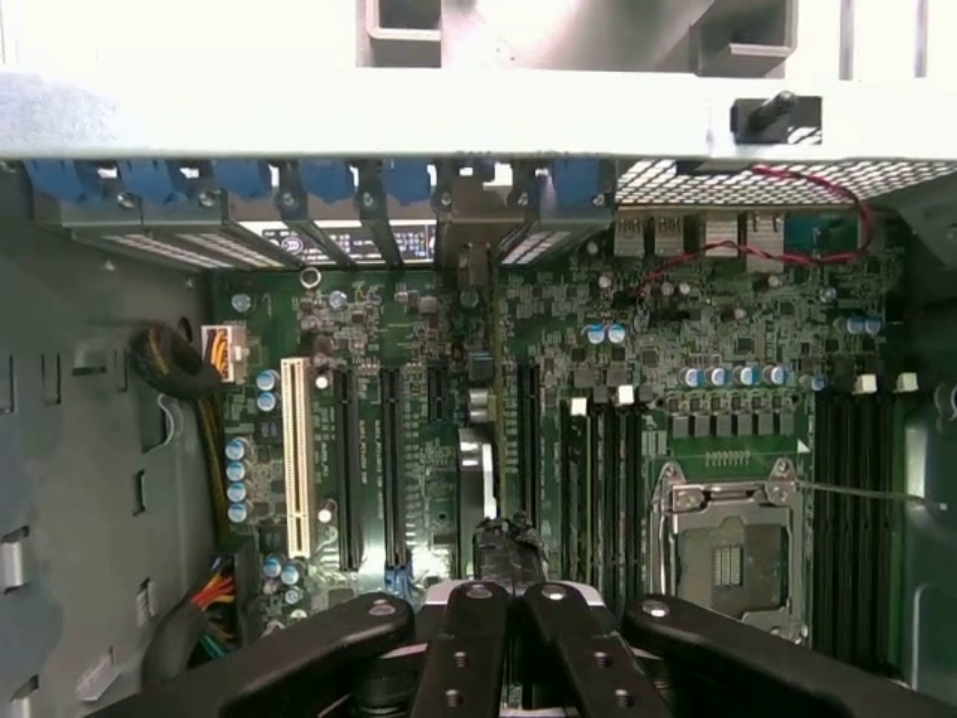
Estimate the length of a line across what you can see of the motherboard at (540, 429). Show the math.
Real span ≈ 27.3 cm
Endpoints: (226, 433), (813, 426)
Span in pixels = √((813 − 226)² + (433 − 426)²) = 587 px
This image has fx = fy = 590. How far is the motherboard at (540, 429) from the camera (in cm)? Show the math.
Distance from the camera = focal length × real span ÷ span in pixels = 590 × 27.3 ÷ 587 = 27.4 cm
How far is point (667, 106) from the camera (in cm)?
11.6
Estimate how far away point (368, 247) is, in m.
0.208
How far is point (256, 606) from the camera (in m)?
0.254
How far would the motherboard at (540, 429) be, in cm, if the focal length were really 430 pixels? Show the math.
Distance from the camera = focal length × real span ÷ span in pixels = 430 × 27.3 ÷ 587 = 20.0 cm
